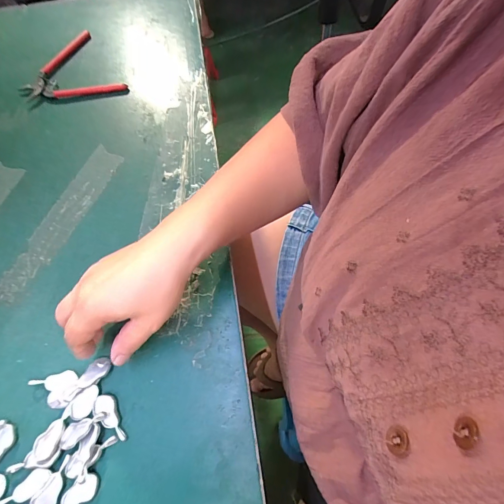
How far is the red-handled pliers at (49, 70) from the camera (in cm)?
46.0
